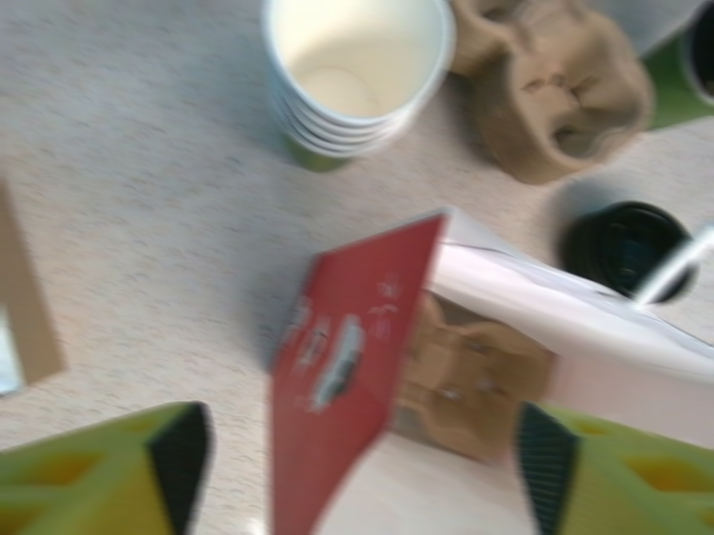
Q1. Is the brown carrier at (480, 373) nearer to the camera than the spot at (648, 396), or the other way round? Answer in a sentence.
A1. Of the spot at (648, 396) and the brown carrier at (480, 373), the camera is closer to the spot at (648, 396).

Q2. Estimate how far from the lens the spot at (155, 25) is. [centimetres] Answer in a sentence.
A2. The z-distance from the camera to the spot at (155, 25) is 34.9cm.

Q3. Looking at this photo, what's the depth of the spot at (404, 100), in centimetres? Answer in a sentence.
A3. The image puts the spot at (404, 100) at a depth of 25.4cm.

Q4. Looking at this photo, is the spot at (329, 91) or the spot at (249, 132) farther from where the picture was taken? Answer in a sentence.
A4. Out of the spot at (329, 91) and the spot at (249, 132), the one further from the camera is the spot at (249, 132).

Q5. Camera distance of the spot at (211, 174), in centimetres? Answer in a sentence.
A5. In camera coordinates, the spot at (211, 174) has a depth of 35.4cm.

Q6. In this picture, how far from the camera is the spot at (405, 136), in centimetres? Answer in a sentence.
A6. The camera sees the spot at (405, 136) at a depth of 38.6cm.

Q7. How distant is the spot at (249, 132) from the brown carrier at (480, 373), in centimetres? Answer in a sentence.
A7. Measured point to point, the brown carrier at (480, 373) and the spot at (249, 132) are 28.8cm apart.

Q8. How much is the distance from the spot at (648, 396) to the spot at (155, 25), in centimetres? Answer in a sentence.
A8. The spot at (648, 396) and the spot at (155, 25) sit about 45.1cm from each other.

